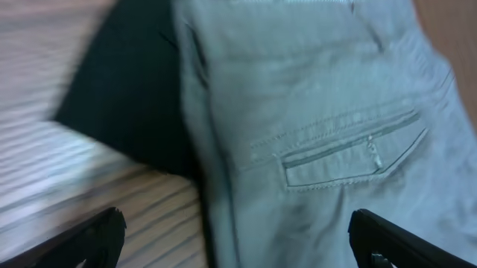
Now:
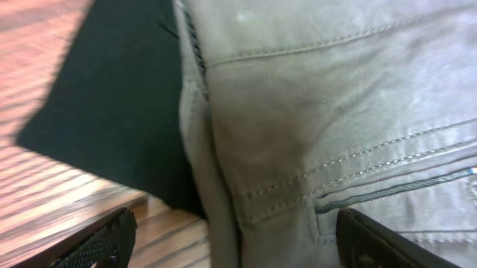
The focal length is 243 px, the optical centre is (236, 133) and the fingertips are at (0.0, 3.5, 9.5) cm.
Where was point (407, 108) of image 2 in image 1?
[332, 98]
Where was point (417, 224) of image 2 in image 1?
[342, 173]
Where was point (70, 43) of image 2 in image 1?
[90, 43]
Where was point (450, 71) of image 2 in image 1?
[353, 77]
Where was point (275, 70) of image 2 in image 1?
[251, 68]
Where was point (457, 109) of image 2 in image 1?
[359, 100]
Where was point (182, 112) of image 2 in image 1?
[184, 97]
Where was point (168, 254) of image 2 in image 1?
[166, 214]
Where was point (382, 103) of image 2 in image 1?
[318, 93]
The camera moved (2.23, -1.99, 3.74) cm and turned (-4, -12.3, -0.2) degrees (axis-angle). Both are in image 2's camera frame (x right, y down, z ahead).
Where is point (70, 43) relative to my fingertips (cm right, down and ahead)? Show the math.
In image 1: (90, 43)
Lens distortion: small
Corrected for the turn = (90, 43) rotated by (4, 12.3, 0.2) degrees = (151, 33)
Shift in x = 151 - 70 = 81 px
Pixels from centre = 151 - 236 = -85 px
Depth = (focal length * move right - pixels from centre * move ahead) / shift = (243 * 2.23 - (-85) * 3.74) / 81 = (541.89 - (-317.9)) / 81 = 859.79 / 81 = 10.6 cm
Right of the camera = (x - centre x) * depth / focal length = (70 - 236) * 10.6 / 243 = -7.2 cm
Down from the camera = (y - centre y) * depth / focal length = (43 - 133) * 10.6 / 243 = -3.9 cm
From the fingertips = (right, down, depth) - fingertips = (-7.2, -3.9, 10.6) - (0.0, 3.5, 9.5) = (-7.2, -7.4, 1.1) cm
If I closed now, would that point be between the fingertips? no
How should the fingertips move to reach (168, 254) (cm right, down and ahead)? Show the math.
In image 1: (166, 214)
Lens distortion: small
Corrected for the turn = (166, 214) rotated by (4, 12.3, 0.2) degrees = (221, 193)
Shift in y = 193 - 254 = -61 px
Pixels from centre = 193 - 133 = 60 px
Depth = (focal length * move down - pixels from centre * move ahead) / shift = (243 * (-1.99) - 60 * 3.74) / (-61) = (-483.57 - 224.4) / (-61) = -707.97 / (-61) = 11.6 cm
Right of the camera = (x - centre x) * depth / focal length = (168 - 236) * 11.6 / 243 = -3.2 cm
Down from the camera = (y - centre y) * depth / focal length = (254 - 133) * 11.6 / 243 = 5.8 cm
From the fingertips = (right, down, depth) - fingertips = (-3.2, 5.8, 11.6) - (0.0, 3.5, 9.5) = (-3.2, 2.3, 2.1) cm
If I closed now, would that point be between the fingertips? no
